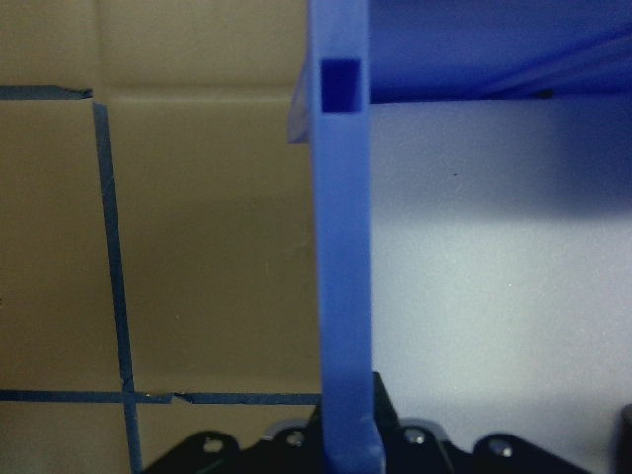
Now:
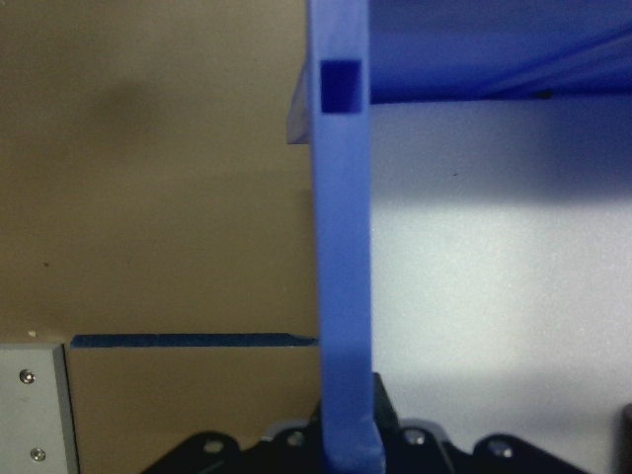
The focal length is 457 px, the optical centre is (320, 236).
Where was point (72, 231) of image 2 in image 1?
out of view
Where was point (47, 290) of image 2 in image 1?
out of view
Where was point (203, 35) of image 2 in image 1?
out of view
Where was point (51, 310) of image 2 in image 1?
out of view
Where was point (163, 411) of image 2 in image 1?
out of view
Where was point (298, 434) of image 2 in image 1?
on the gripper
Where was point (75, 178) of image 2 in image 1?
out of view
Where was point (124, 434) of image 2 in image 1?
out of view
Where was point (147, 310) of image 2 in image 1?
out of view
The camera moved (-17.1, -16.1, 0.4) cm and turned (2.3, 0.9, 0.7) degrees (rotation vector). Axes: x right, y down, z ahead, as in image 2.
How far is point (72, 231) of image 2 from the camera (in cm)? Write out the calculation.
Same point in image 1: out of view, so can't triangulate
Depth by eye ≈ 31.1 cm
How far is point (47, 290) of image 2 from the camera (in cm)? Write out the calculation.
Same point in image 1: out of view, so can't triangulate
Depth by eye ≈ 31.8 cm
